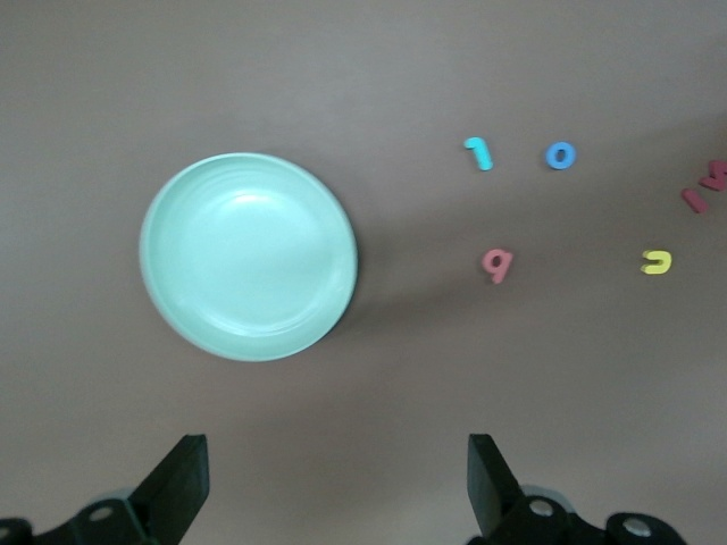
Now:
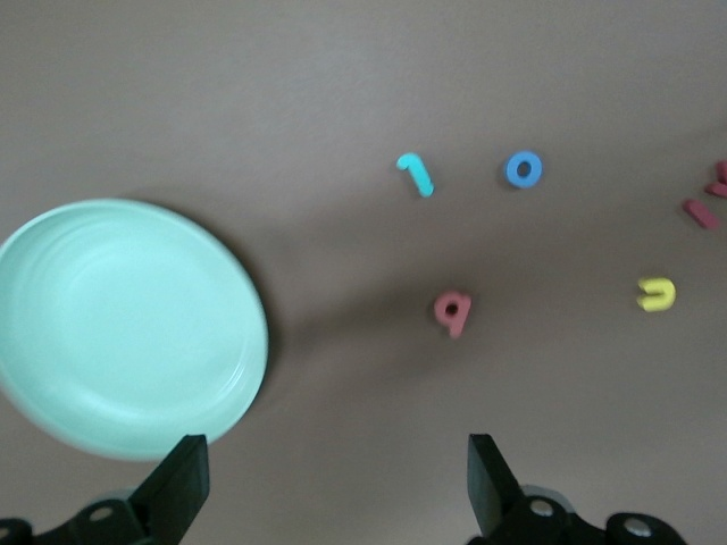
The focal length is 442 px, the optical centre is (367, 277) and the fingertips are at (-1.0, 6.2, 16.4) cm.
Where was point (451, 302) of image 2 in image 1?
[496, 255]
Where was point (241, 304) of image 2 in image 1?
[338, 243]
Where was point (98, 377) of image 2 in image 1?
[216, 294]
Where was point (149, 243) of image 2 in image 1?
[272, 190]
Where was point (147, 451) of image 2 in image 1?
[249, 356]
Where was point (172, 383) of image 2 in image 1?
[271, 304]
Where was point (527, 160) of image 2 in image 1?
[564, 148]
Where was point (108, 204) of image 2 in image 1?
[252, 156]
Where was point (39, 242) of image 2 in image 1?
[191, 182]
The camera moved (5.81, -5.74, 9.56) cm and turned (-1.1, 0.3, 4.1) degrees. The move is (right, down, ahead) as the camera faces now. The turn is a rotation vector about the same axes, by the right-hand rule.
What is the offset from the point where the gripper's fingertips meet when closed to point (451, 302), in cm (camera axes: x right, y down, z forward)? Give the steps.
Match in image 1: (496, 255)
Lens distortion: small
With the camera's turn undone = (496, 255) rotated by (1.1, -0.3, -4.1) degrees = (491, 237)
Parallax in y = 237 − 302 = -65 px
Pixels from centre = 237 − 277 = -40 px
Depth = (focal length × move down − pixels from centre × move ahead) ÷ parallax = (442 × (-5.74) − (-40) × 9.56) ÷ (-65) = (-2537.08 − (-382.4)) ÷ (-65) = -2154.68 ÷ (-65) = 33.1 cm
Right of the camera = (x − centre x) × depth ÷ focal length = (451 − 367) × 33.1 ÷ 442 = 6.3 cm
Down from the camera = (y − centre y) × depth ÷ focal length = (302 − 277) × 33.1 ÷ 442 = 1.9 cm
From the fingertips = (right, down, depth) − fingertips = (6.3, 1.9, 33.1) − (-1.0, 6.2, 16.4) = (7.3, -4.3, 16.7) cm
Between the fingers? no
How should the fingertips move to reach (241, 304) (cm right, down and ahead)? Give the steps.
Match in image 1: (338, 243)
Lens distortion: small
With the camera's turn undone = (338, 243) rotated by (1.1, -0.3, -4.1) degrees = (333, 237)
Parallax in x = 333 − 241 = 92 px
Pixels from centre = 333 − 367 = -34 px
Depth = (focal length × move right − pixels from centre × move ahead) ÷ parallax = (442 × 5.81 − (-34) × 9.56) ÷ 92 = (2568.02 − (-325.04)) ÷ 92 = 2893.06 ÷ 92 = 31.4 cm
Right of the camera = (x − centre x) × depth ÷ focal length = (241 − 367) × 31.4 ÷ 442 = -9.0 cm
Down from the camera = (y − centre y) × depth ÷ focal length = (304 − 277) × 31.4 ÷ 442 = 1.9 cm
From the fingertips = (right, down, depth) − fingertips = (-9.0, 1.9, 31.4) − (-1.0, 6.2, 16.4) = (-8.0, -4.3, 15.0) cm
Between the fingers? no
